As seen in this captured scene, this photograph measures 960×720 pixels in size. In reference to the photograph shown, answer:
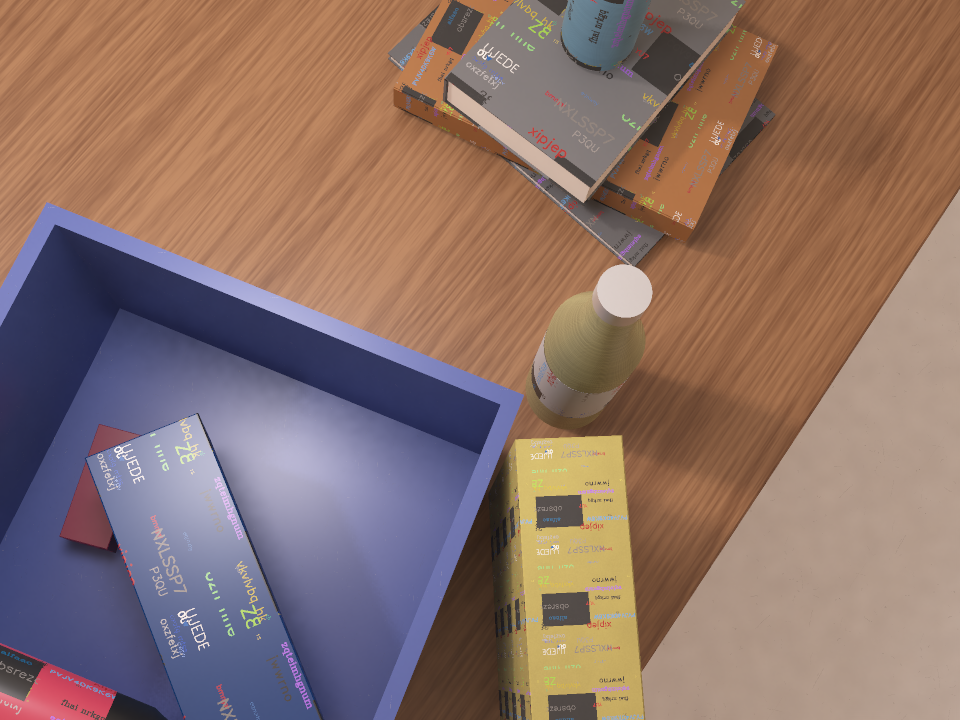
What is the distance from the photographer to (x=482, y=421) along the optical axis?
2.439ft

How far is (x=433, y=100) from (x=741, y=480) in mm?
354

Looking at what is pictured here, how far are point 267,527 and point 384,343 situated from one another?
20.5 centimetres

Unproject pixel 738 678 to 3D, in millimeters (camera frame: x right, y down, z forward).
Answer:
(307, 379, 1421)

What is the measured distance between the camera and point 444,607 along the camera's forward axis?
2.692 ft

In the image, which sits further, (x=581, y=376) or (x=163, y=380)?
(x=163, y=380)

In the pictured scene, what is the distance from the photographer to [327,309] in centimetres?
86.8

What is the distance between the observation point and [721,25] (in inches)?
34.03

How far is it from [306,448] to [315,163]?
21.7cm

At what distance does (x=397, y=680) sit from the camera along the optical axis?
643mm

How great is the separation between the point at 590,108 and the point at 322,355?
266 mm

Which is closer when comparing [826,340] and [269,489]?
[269,489]

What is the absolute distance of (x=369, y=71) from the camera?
3.012 feet

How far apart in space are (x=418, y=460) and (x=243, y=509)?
0.411 feet

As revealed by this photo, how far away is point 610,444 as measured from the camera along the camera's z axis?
0.65 meters

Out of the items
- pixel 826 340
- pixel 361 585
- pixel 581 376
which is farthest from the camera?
pixel 826 340

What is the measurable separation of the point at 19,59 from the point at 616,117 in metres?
0.45

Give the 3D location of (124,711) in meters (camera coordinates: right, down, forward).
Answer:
(-0.192, 0.190, 0.646)

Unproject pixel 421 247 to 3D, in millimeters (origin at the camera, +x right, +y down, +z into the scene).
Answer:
(-43, -83, 885)

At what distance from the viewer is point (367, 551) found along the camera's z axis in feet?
2.70

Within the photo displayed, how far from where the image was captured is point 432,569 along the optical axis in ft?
2.70

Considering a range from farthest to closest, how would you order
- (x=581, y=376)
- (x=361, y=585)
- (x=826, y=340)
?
(x=826, y=340)
(x=361, y=585)
(x=581, y=376)

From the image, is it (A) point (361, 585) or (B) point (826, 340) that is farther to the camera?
(B) point (826, 340)
